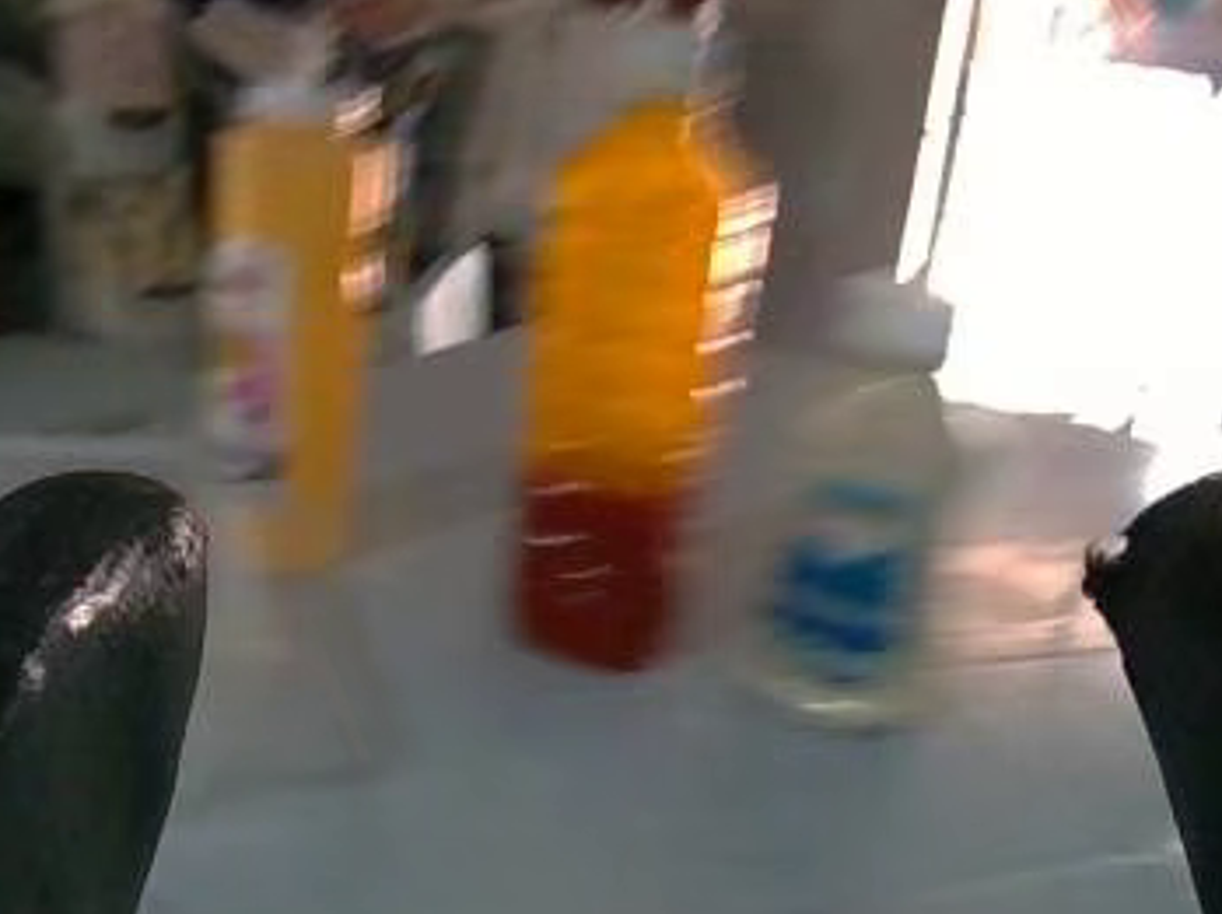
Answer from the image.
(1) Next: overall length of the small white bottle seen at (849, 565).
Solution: 12.9 centimeters
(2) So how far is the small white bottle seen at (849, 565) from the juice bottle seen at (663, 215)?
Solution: 11.6 centimeters
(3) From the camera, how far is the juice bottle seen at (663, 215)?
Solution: 40.7 centimeters
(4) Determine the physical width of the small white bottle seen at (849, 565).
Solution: 4.4 centimeters
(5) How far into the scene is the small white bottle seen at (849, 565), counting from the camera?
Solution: 41.3 centimeters
